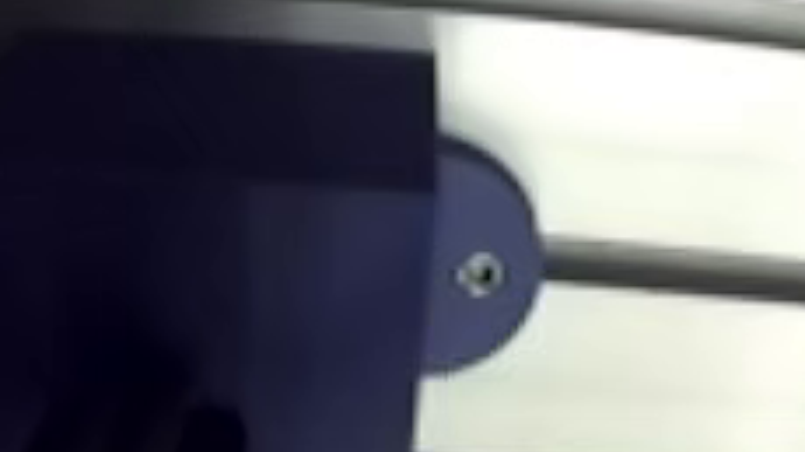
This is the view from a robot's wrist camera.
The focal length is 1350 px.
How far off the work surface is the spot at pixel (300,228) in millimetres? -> 70
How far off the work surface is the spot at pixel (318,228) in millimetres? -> 70
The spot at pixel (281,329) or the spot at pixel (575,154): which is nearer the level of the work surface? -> spot at pixel (575,154)
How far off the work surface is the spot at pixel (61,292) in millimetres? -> 70
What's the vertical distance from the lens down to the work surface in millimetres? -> 230
